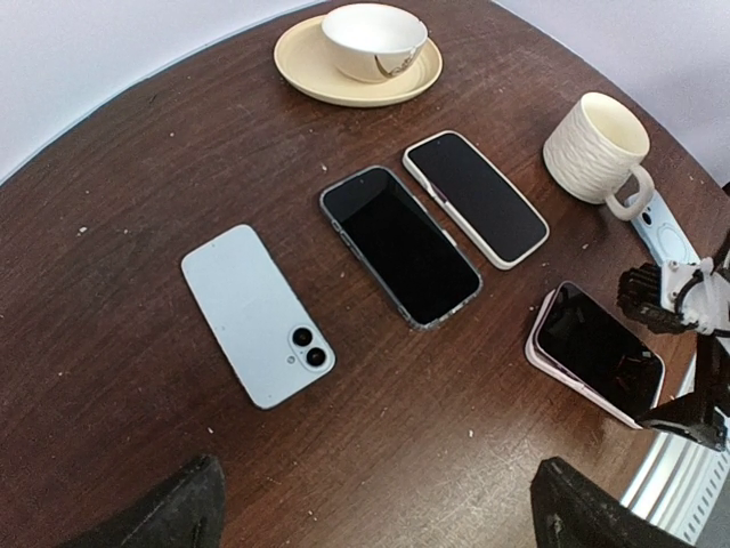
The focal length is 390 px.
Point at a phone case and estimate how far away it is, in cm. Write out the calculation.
Location: (249, 305)
Opposite edges: (216, 339), (292, 292)
Apparent span = sqrt((292 - 216)**2 + (339 - 292)**2) = 89 px
Actual span ~ 6.9 cm
Distance from the camera = focal length * actual span / apparent span = 390 * 6.9 / 89 = 30.2 cm
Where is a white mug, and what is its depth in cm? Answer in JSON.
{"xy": [597, 147], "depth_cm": 31.5}
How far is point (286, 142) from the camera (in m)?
0.362
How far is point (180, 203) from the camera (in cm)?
32.3
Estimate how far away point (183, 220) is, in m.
0.316
